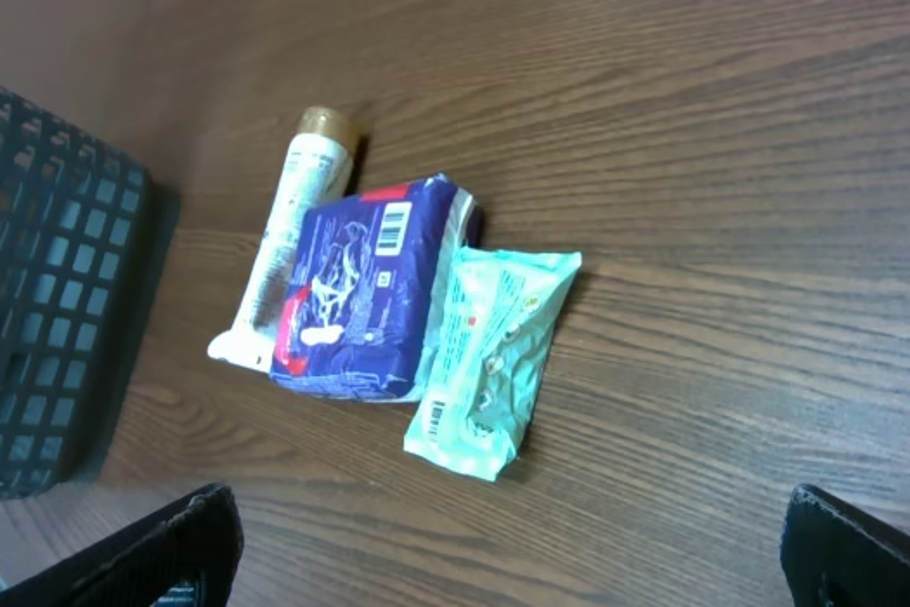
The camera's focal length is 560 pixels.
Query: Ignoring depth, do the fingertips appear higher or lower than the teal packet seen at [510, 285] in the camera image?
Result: The fingertips are lower in the camera image.
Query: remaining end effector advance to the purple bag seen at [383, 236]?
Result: Roughly 24.3 cm ahead of the tips.
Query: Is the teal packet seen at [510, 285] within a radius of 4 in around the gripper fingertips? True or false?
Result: False
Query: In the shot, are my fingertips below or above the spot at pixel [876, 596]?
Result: In the shot, the fingertips are above the spot at pixel [876, 596].
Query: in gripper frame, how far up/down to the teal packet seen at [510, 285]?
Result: Move 4.3 cm down.
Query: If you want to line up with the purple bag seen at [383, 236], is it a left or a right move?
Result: Left, I think.
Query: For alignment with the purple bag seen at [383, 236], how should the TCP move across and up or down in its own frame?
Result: You'd move 7.4 cm left and 2.6 cm down.
